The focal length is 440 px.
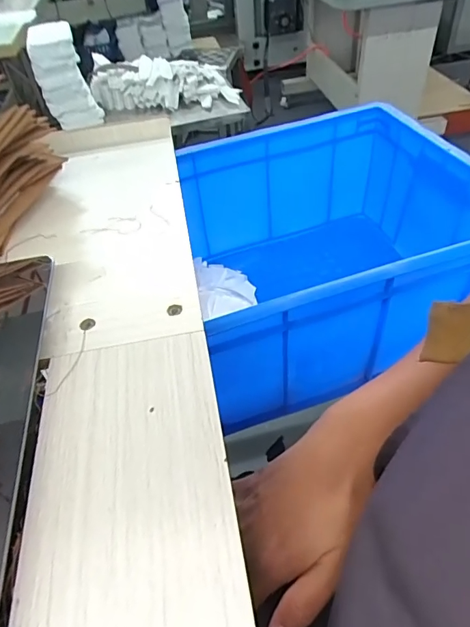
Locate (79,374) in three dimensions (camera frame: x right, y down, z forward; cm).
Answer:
(-10.9, 4.3, 30.9)

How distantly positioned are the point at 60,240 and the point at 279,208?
0.416m

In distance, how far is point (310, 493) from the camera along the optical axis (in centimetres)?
28.5

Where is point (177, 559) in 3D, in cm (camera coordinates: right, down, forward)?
(-2.9, 12.3, 22.1)

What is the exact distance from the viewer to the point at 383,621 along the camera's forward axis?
18.2 cm

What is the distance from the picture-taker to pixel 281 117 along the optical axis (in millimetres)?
2671

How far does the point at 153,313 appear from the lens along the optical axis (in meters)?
0.348

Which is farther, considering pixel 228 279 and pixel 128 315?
pixel 228 279

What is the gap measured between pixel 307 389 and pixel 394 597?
35.6 cm

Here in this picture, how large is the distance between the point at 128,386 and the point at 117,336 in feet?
0.163

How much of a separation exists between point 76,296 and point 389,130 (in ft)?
1.788

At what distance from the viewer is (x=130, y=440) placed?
0.268 meters

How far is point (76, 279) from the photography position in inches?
15.02

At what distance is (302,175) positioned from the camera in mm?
717

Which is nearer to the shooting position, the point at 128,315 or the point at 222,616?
the point at 222,616

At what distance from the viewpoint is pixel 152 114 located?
1.512 meters

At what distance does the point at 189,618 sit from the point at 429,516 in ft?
0.408

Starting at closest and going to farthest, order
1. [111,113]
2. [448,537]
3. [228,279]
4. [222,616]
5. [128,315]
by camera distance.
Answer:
[448,537]
[222,616]
[128,315]
[228,279]
[111,113]

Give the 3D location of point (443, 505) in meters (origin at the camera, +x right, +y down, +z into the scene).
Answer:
(0.071, 0.066, 0.151)

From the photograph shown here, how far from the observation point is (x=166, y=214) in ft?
1.441

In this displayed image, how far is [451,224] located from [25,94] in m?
2.615

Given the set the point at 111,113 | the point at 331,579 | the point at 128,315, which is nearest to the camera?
the point at 331,579

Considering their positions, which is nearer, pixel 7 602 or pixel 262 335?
pixel 7 602
